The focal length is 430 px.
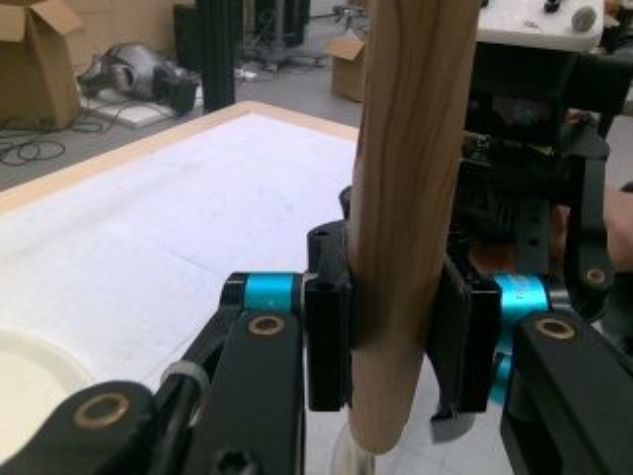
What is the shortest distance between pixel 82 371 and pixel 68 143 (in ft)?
6.613

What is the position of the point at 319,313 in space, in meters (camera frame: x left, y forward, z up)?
(-0.001, 0.079, -0.014)

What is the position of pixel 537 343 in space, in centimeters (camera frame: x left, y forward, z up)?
(-3.4, 6.5, -1.7)

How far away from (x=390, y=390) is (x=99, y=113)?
245.7 cm

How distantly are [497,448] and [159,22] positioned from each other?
3387mm

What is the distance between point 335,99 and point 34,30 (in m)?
1.654

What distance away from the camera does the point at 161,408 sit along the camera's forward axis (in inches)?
2.33

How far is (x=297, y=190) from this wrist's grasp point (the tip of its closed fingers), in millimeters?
362

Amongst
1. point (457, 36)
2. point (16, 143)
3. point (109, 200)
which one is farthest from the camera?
point (16, 143)

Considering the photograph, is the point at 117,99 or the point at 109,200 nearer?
the point at 109,200

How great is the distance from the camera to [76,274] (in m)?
0.331

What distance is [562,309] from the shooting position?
7.8cm

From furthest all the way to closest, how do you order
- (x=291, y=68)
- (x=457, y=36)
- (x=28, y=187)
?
1. (x=291, y=68)
2. (x=28, y=187)
3. (x=457, y=36)

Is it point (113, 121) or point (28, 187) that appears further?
point (113, 121)

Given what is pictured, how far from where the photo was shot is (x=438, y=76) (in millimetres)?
66

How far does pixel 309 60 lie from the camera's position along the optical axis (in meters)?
3.654

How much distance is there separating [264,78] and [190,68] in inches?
20.35

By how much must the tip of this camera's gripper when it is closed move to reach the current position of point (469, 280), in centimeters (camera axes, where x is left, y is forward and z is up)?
(-1.2, -3.1, -0.2)

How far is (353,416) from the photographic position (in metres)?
0.118

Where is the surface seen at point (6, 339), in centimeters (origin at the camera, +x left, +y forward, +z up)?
(18.3, 26.3, -6.0)

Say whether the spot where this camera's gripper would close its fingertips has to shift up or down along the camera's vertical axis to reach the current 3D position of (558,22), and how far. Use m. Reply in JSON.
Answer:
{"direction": "up", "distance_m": 0.066}

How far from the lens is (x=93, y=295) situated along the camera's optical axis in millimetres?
313

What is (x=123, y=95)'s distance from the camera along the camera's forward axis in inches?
92.56

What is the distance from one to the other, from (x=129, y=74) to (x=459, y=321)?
2575 millimetres

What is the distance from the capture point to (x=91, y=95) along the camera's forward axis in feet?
7.638

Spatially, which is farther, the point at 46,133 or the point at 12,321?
the point at 46,133

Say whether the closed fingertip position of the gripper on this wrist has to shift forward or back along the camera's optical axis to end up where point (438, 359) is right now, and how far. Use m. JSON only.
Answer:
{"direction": "back", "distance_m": 0.023}
